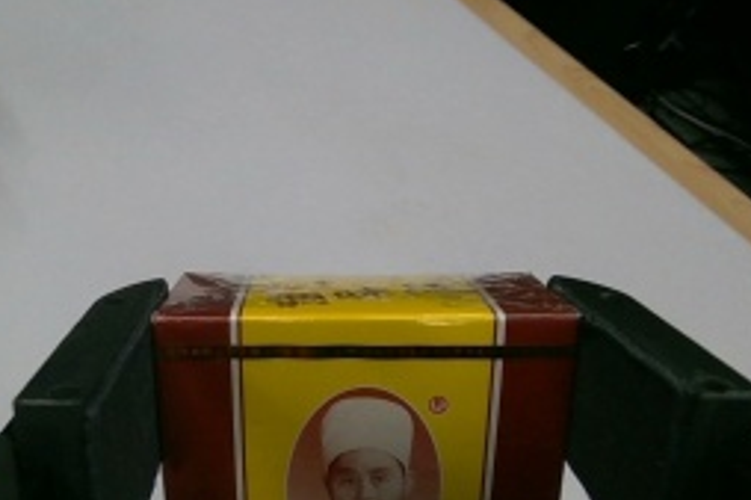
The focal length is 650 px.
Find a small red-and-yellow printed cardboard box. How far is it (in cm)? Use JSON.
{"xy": [368, 392], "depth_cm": 8.2}
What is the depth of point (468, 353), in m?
0.081
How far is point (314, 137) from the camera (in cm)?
37.3
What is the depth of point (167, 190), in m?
0.327
